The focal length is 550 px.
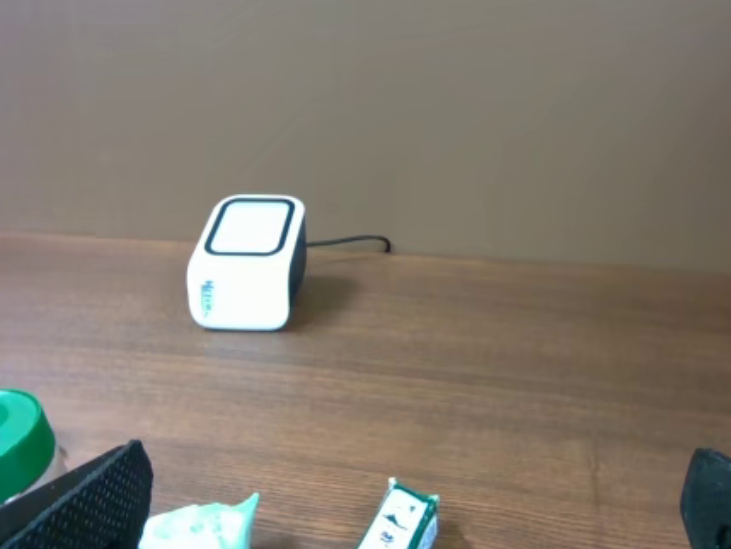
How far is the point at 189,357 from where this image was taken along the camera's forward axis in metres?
0.476

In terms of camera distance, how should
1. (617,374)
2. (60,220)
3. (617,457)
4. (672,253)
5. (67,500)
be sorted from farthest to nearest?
(60,220) → (672,253) → (617,374) → (617,457) → (67,500)

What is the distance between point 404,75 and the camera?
22.34 inches

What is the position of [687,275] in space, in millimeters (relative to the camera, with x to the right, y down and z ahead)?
(359, 1, 582)

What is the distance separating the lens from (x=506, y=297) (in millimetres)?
551

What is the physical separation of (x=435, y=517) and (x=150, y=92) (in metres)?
0.552

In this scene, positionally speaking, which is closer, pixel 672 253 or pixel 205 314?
pixel 205 314

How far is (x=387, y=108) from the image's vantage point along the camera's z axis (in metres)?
0.585

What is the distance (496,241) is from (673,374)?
252 mm

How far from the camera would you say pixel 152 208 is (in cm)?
70.1

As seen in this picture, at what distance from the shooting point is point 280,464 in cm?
35.7

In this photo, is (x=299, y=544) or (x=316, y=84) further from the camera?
(x=316, y=84)

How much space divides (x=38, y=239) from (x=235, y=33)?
37.1 centimetres

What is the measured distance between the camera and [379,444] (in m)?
0.370

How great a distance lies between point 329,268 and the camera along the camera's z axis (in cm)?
62.6

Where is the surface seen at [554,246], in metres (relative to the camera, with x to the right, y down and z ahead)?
(0.216, -0.032, 0.611)

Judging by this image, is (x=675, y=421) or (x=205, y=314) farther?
(x=205, y=314)

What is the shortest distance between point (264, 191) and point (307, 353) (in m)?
0.257

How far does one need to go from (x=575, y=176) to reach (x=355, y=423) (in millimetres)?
362

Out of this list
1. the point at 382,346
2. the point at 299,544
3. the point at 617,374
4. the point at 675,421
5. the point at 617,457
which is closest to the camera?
the point at 299,544

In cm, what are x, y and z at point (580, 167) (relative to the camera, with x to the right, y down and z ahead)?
(22.9, -11.3, 56.7)

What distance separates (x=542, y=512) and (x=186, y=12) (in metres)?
0.571

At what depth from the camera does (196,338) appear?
1.643 feet
